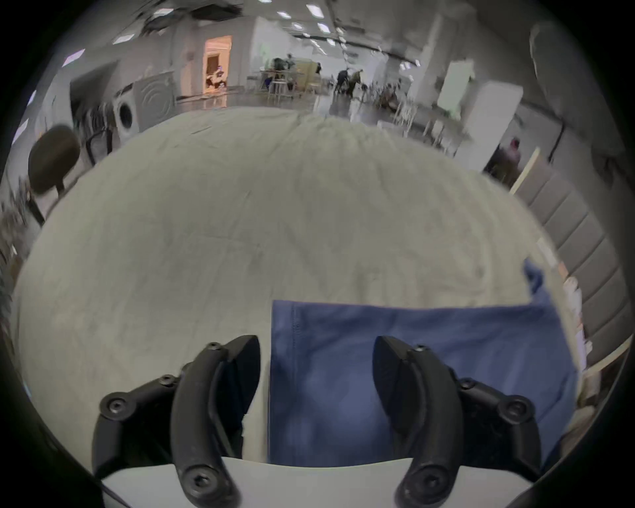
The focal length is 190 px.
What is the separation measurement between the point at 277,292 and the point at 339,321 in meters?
0.05

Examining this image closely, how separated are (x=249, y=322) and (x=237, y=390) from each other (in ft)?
0.19

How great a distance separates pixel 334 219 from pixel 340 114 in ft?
13.22

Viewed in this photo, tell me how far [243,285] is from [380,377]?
12.0cm

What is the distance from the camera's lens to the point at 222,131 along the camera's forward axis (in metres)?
0.37

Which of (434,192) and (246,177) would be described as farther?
(434,192)

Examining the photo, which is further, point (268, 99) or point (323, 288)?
point (268, 99)

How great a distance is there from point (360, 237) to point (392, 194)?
12.6cm

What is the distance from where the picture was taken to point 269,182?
0.24 m

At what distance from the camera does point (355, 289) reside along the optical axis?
0.16 metres

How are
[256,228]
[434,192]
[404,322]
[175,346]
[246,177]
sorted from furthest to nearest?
[434,192]
[246,177]
[256,228]
[404,322]
[175,346]

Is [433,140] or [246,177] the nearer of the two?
[246,177]

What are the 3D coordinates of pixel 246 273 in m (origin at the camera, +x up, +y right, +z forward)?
(-0.016, -0.060, 0.151)

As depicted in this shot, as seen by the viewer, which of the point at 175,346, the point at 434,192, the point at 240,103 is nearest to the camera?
the point at 175,346

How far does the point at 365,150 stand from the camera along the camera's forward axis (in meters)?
0.38

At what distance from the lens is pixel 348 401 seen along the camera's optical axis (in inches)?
3.81

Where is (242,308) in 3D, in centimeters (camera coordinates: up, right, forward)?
(-4.1, -5.7, 13.2)

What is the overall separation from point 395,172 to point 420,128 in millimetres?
5254

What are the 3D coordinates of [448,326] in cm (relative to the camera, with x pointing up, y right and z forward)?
(-6.9, 12.6, 14.6)

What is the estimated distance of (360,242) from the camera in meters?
0.19

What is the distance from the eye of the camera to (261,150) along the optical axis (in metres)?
0.30

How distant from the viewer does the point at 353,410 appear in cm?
9.3

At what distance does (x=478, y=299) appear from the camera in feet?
0.55
